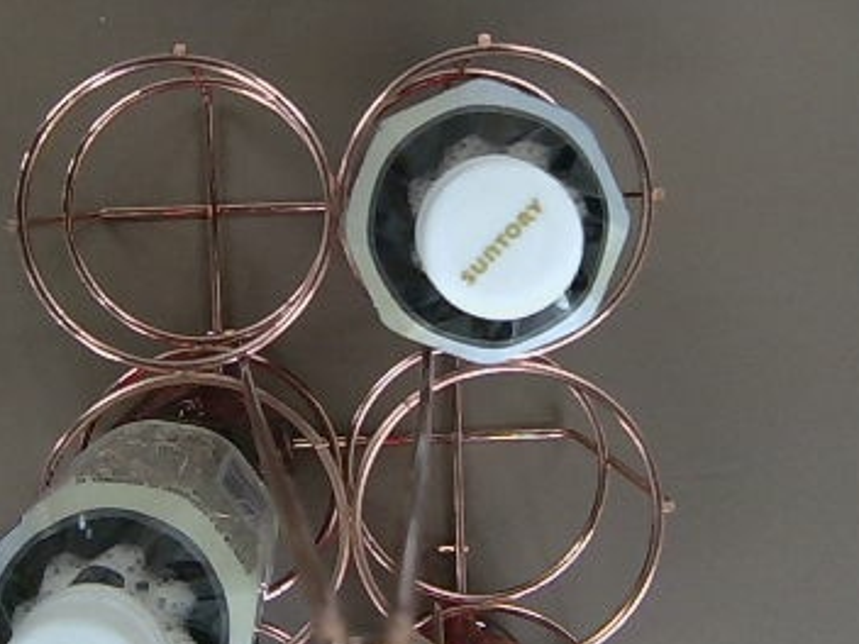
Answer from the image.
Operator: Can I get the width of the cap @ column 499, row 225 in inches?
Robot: 1.2 inches
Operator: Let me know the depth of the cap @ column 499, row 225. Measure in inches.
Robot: 8.4 inches
